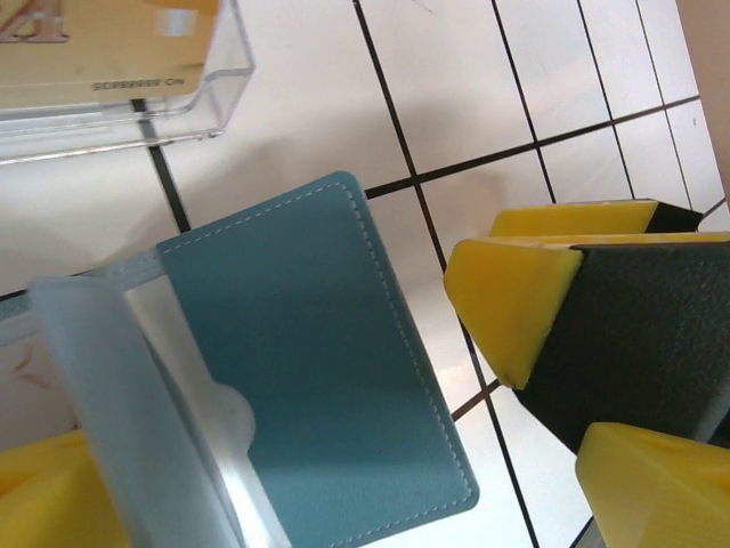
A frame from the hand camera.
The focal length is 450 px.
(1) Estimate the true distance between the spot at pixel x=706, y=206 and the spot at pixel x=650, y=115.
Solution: 11.3 cm
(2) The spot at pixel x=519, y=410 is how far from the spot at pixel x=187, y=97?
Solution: 19.3 cm
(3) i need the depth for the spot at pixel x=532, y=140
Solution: 24.9 cm
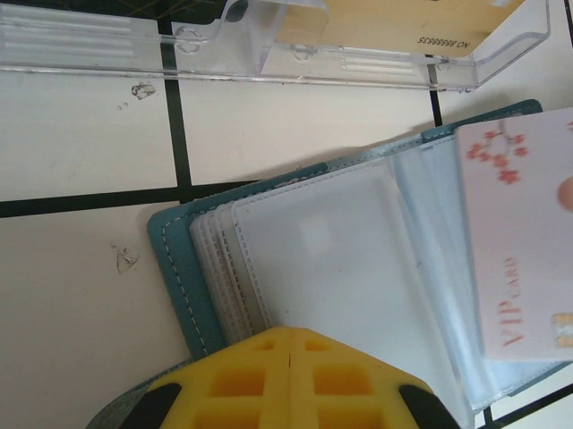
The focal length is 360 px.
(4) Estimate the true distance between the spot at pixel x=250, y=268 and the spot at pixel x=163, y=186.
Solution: 3.4 cm
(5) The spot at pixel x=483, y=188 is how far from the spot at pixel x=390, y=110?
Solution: 4.3 cm
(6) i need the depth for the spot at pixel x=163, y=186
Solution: 9.9 cm
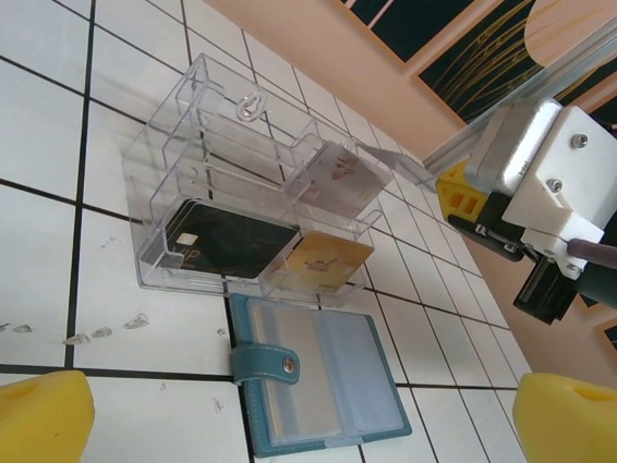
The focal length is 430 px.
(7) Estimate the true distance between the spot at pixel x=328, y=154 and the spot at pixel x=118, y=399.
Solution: 20.8 cm
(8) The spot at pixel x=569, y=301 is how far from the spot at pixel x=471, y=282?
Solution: 47.8 cm
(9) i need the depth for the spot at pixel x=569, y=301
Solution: 24.5 cm
